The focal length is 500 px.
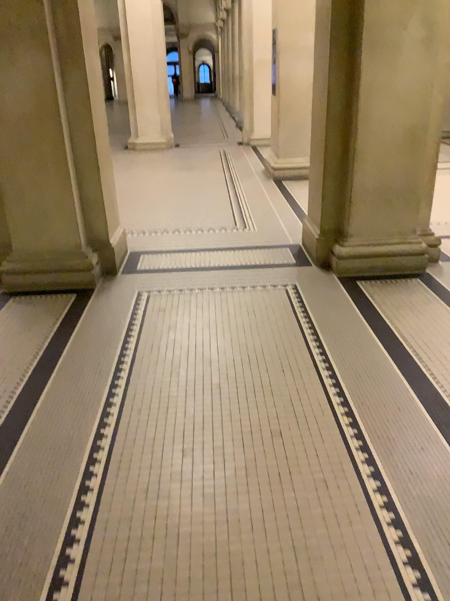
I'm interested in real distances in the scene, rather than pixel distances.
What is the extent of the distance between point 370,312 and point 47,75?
8.99ft

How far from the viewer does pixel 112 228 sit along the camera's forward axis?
426cm

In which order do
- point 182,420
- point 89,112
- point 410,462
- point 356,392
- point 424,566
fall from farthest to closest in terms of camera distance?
point 89,112 → point 356,392 → point 182,420 → point 410,462 → point 424,566

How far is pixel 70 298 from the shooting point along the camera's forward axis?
3.77 meters

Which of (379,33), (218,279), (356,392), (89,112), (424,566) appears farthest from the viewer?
(218,279)

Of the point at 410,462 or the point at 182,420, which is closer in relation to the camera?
the point at 410,462

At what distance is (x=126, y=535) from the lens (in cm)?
178

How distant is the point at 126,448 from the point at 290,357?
111 cm

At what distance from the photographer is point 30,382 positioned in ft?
8.93

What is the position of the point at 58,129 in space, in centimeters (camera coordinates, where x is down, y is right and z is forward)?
(-117, -118, 354)

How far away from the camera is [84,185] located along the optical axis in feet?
12.5

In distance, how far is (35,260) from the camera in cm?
387

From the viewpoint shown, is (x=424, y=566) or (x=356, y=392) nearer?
(x=424, y=566)

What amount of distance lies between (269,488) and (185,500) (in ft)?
1.09

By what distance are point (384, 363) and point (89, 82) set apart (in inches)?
110

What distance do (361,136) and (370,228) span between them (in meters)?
0.70

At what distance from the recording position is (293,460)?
210 cm

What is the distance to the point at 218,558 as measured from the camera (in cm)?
167

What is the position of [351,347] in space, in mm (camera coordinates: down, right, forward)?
(319, 762, 2971)

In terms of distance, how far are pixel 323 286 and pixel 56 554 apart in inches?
107

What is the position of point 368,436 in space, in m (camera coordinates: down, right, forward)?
(0.63, 0.64, 2.21)

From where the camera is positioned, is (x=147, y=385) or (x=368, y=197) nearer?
(x=147, y=385)

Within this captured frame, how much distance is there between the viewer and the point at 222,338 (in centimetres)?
312
